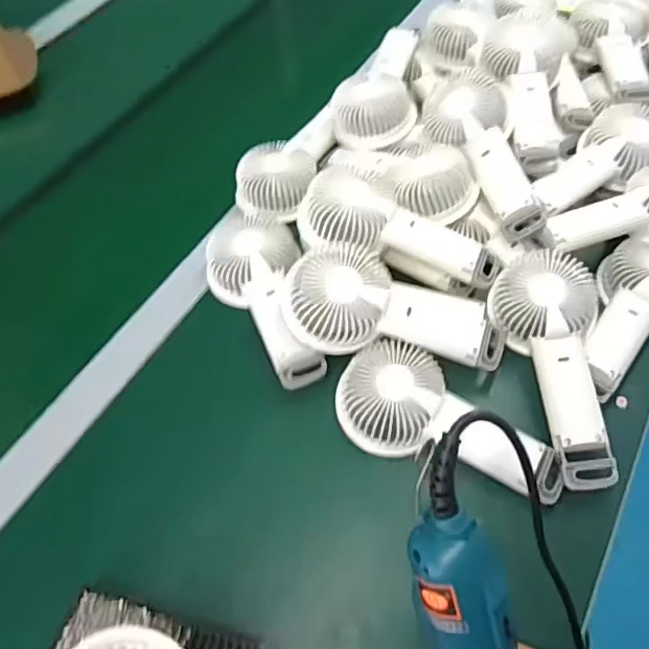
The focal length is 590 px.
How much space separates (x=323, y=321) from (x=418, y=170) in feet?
0.601

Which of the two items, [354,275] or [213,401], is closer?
[354,275]

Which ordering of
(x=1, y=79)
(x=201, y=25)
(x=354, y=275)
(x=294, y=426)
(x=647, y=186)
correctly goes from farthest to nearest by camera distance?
(x=201, y=25), (x=1, y=79), (x=294, y=426), (x=647, y=186), (x=354, y=275)

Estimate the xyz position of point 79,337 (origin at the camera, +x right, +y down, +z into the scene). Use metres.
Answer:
(-0.331, 0.014, 0.827)

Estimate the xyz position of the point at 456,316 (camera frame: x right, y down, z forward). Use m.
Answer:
(0.110, -0.008, 0.480)

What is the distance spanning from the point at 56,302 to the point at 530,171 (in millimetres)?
612

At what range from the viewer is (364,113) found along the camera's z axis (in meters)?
0.593

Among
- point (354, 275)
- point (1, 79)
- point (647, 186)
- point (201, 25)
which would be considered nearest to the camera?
point (354, 275)

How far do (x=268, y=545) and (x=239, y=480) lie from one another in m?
0.070

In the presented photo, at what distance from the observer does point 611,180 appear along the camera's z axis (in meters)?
0.535

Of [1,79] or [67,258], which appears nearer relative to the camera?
[1,79]

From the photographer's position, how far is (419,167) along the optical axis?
21.00 inches

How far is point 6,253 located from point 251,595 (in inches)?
18.65

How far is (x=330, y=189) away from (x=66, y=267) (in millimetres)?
451

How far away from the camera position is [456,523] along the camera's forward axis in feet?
0.823

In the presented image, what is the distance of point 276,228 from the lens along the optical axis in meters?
0.556

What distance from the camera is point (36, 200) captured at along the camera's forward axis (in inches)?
28.47

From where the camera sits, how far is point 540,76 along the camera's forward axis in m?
0.540

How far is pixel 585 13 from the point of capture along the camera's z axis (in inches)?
24.94

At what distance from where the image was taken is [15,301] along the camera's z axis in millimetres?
739

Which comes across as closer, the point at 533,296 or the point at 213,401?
the point at 533,296

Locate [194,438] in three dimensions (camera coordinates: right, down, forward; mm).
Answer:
(-119, 104, 564)
